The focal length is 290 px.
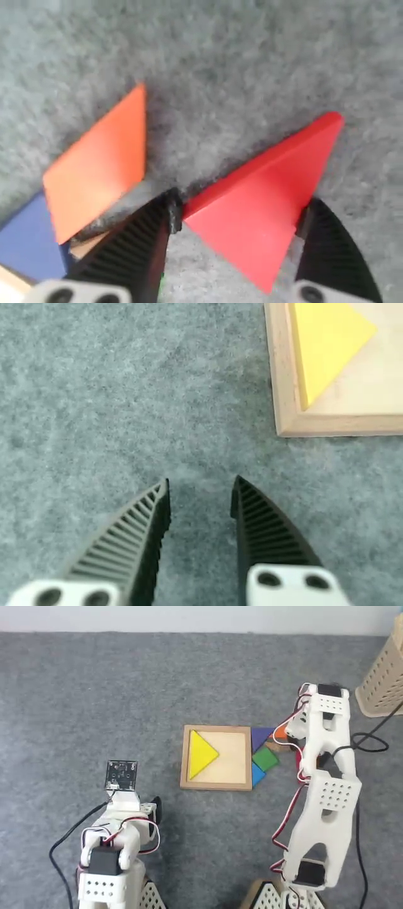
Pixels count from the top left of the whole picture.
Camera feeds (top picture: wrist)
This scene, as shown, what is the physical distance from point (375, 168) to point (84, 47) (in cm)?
11.0

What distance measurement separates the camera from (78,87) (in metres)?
0.10

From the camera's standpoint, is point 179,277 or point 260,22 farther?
point 179,277

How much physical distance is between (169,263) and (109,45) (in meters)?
0.10

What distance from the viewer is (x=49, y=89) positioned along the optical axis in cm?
9.5

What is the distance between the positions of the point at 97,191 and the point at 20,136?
34 mm

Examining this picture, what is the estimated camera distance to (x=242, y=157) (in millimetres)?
108

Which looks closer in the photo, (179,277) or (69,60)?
(69,60)

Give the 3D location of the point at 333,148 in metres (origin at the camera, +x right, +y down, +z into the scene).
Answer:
(0.049, 0.000, 0.105)

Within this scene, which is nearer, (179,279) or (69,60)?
(69,60)

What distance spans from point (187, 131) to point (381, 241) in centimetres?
10.3

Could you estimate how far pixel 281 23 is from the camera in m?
0.08

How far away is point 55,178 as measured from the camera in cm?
10.7

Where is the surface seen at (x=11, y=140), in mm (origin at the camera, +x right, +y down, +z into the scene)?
(-69, -3, 106)

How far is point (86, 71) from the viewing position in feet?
0.30

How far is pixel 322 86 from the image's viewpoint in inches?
3.63

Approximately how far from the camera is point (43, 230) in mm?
122
